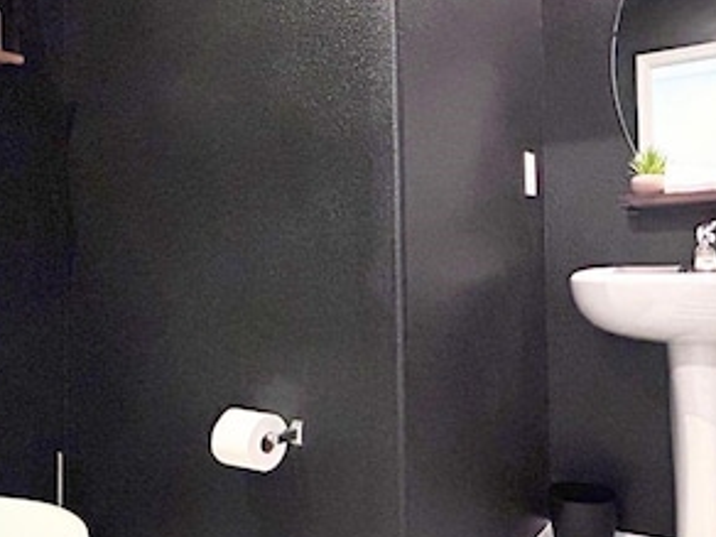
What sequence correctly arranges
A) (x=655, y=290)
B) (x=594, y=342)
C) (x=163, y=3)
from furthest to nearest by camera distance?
1. (x=594, y=342)
2. (x=163, y=3)
3. (x=655, y=290)

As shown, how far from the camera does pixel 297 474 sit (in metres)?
1.32

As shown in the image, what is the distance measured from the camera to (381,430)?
3.96 ft

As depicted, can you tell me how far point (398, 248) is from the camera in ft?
3.86

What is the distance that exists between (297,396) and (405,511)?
0.32 m

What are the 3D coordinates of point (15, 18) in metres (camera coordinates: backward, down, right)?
(-1.69, -0.66, -0.88)

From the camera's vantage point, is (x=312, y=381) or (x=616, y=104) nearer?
(x=312, y=381)

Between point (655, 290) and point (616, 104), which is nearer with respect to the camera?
point (655, 290)

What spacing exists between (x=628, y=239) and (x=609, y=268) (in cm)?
10

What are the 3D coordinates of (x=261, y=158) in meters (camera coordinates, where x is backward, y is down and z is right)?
(-1.36, -0.24, -0.20)

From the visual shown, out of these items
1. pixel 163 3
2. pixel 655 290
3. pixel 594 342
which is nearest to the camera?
pixel 655 290

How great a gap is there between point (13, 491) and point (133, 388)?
417 millimetres

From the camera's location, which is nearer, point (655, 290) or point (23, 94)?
point (655, 290)

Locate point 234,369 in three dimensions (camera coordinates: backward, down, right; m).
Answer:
(-1.42, 0.22, -0.27)

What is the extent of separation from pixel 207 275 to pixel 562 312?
106 cm

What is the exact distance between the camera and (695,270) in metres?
1.57

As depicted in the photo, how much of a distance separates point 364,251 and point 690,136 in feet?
3.55

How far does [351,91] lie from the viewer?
1.23 metres

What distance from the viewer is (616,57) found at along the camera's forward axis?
5.81 ft

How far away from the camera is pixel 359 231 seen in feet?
4.02

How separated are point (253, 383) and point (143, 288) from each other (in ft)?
1.37

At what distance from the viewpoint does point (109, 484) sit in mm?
1672

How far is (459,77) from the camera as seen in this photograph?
1412mm
